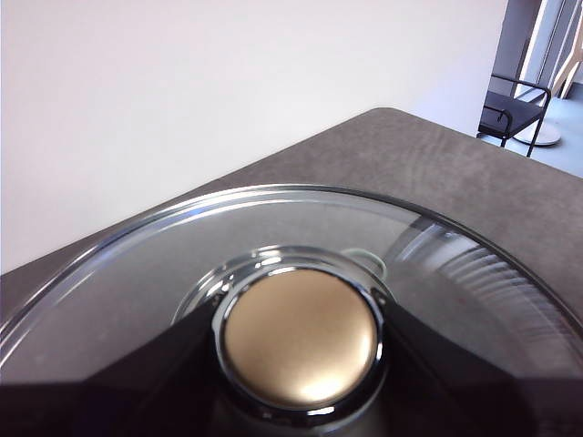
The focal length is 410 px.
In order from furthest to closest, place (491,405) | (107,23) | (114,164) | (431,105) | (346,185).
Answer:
(431,105) > (346,185) > (114,164) > (107,23) > (491,405)

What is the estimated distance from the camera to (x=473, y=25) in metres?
1.270

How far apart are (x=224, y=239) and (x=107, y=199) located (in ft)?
2.066

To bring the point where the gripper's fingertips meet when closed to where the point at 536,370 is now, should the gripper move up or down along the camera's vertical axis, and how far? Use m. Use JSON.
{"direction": "down", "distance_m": 0.028}

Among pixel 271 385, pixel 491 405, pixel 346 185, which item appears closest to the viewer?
pixel 491 405

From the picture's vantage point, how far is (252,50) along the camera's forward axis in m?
0.796

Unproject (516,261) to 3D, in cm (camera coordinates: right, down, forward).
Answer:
(9.5, 1.9, 18.1)

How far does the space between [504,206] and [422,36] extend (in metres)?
0.581

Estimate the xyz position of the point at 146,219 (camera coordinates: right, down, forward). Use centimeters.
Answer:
(-7.3, 0.0, 19.9)

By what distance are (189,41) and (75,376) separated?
0.664 metres

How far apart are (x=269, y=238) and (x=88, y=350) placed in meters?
0.090

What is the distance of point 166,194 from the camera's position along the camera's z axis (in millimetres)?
827

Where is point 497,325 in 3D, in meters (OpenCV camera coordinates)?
(0.079, 0.042, 0.165)

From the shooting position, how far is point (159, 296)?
0.184m

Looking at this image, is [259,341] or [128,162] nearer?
[259,341]

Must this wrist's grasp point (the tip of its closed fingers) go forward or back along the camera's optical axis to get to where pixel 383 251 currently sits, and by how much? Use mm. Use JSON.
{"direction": "forward", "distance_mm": 63}

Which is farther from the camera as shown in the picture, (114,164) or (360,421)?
(114,164)

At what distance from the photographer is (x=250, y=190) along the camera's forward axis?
212mm

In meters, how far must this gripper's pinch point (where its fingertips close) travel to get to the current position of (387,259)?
0.074

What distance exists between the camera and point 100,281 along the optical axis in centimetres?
18.2

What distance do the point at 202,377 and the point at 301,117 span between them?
0.913 m

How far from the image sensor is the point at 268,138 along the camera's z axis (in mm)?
934

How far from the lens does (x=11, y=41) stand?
1.793ft

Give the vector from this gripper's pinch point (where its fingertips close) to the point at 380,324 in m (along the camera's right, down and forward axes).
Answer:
(0.020, -0.002, -0.033)

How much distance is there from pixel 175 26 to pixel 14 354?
0.646 meters

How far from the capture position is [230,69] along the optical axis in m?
0.783

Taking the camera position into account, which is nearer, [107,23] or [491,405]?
[491,405]
